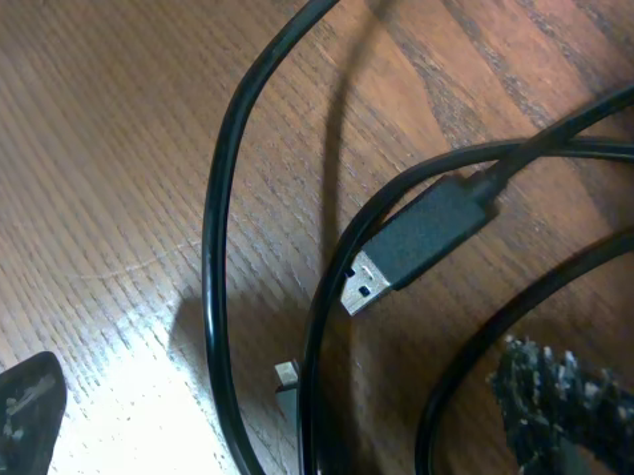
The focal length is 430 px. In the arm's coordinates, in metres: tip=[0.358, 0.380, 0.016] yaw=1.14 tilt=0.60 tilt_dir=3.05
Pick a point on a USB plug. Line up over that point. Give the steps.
USB plug: pixel (445, 214)
Going straight down, the gripper lands at: (284, 379)
Gap right in the image ≈ 0.040 m
Gap up in the image ≈ 0.042 m
Image right, in the arm's axes = (cos(yaw), sin(yaw)) = (cos(1.14), sin(1.14)) = (0.418, 0.909)
Image up, in the arm's axes = (-sin(yaw), cos(yaw)) = (-0.909, 0.418)
Move = gap right × image right + gap up × image up = 0.040 × (0.418, 0.909) + 0.042 × (-0.909, 0.418) = (-0.021, 0.054) m
New position = tip + move = (0.358, 0.380) + (-0.021, 0.054) = (0.337, 0.434) m
Length of the move = √((-0.021)² + 0.054²) = 0.058 m
Already lined up (within 0.02 m)? 0.058 ≥ 0.02, so no
